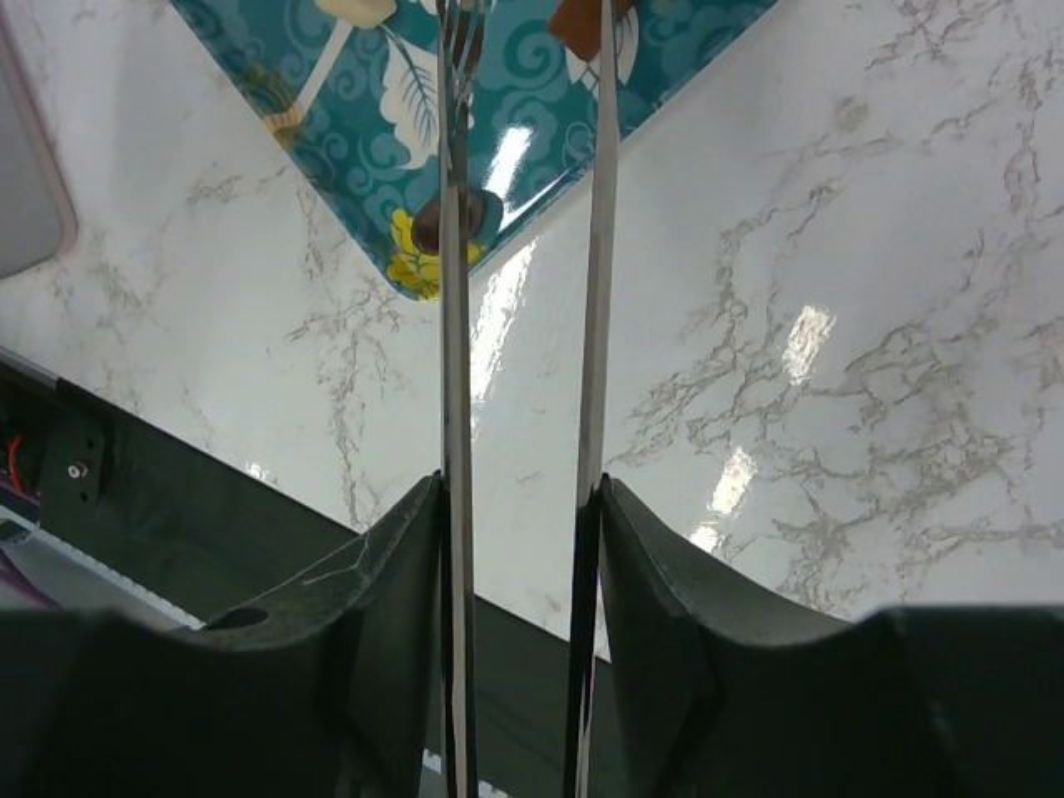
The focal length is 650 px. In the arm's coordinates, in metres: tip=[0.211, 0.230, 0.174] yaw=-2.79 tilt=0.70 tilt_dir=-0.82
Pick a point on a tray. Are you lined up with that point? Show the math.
Tray: at (344, 95)
Where the gripper would land if lowered straight down: (630, 367)
Error right in the image: about -0.137 m
Error up in the image: about 0.125 m
Image right, in the arm's axes = (cos(yaw), sin(yaw)) = (cos(-2.79), sin(-2.79)) = (-0.939, -0.344)
Image up, in the arm's axes = (-sin(yaw), cos(yaw)) = (0.344, -0.939)
Move = error right * image right + error up * image up = -0.137 * (-0.939, -0.344) + 0.125 * (0.344, -0.939) = (0.172, -0.070) m
Target = tip + move = (0.211, 0.230) + (0.172, -0.070) = (0.383, 0.160) m
Length of the move = sqrt(0.172^2 + (-0.070)^2) = 0.186 m
Lined up (within 0.02 m)? 0.186 >= 0.02, so no
